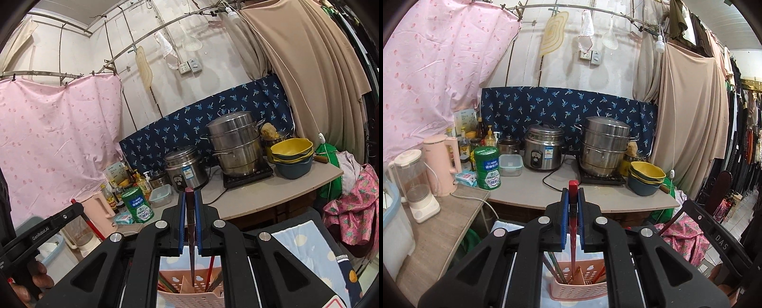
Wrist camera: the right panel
(1) Depth reading at the spot at pixel 658,164?
Solution: 107.3 cm
(2) Quick sanity check: the spot at pixel 586,108 more than 70 cm out from the camera? True or false?
Solution: true
(3) What's the distance from my viewpoint to the spot at pixel 677,177?
Solution: 112.2 cm
(4) Is the spot at pixel 677,200 in front of the spot at pixel 574,57, as seen from the camera? True or false?
Solution: true
(5) Tell me how far into the scene the spot at pixel 508,108 sits, measured from the camera.
Solution: 99.7 cm
(6) Need depth of the spot at pixel 641,119 from the camera.
Solution: 103.0 cm
